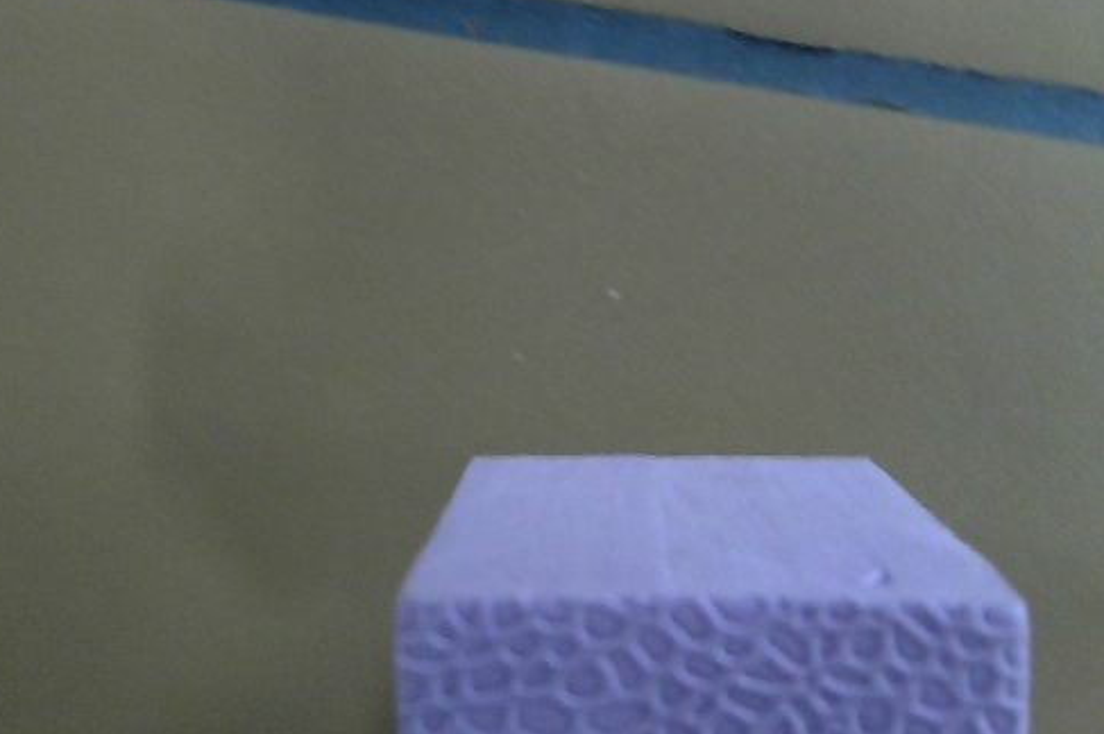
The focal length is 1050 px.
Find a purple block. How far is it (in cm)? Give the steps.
Pixel: (644, 630)
Opposite edges: (397, 630), (1028, 630)
Size in the image = 1028 - 397 = 631 px
Physical size ≈ 5.6 cm
Distance from the camera = focal length × physical size / size in the image = 1050 × 5.6 / 631 = 9.3 cm
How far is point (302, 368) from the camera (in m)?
0.189
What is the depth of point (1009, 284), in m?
0.196
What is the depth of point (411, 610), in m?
0.092
